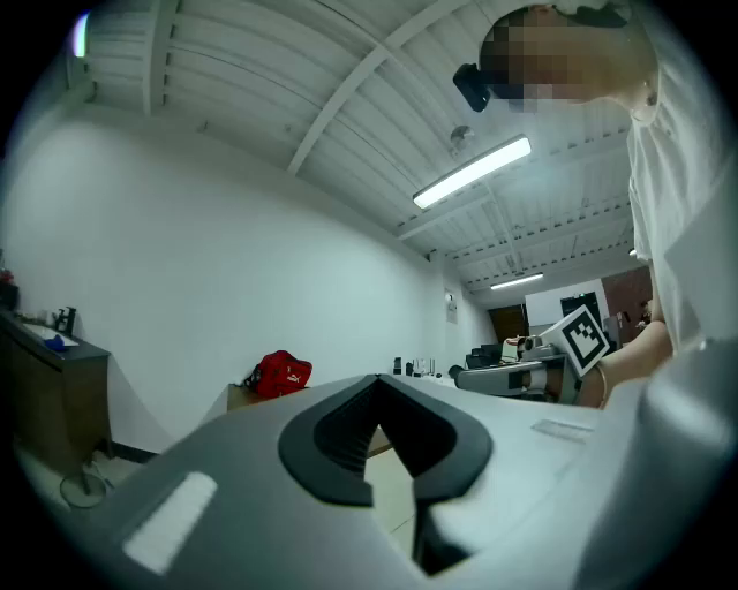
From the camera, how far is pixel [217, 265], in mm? 969 mm
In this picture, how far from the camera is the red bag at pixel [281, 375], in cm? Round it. 97 cm
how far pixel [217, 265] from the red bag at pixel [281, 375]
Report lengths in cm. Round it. 87 cm
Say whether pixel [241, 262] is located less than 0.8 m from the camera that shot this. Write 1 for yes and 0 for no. 0
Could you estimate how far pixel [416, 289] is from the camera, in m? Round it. 2.62 m
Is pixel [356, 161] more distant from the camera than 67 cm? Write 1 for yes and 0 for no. 1
